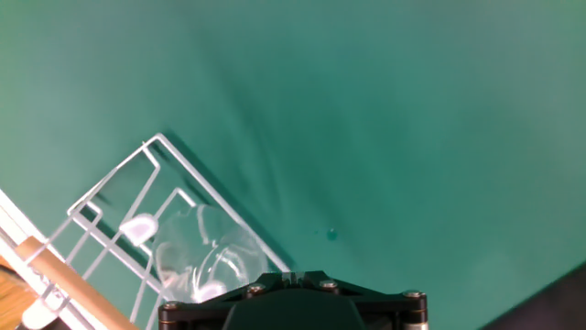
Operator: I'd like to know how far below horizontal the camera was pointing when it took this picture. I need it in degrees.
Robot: 71 deg
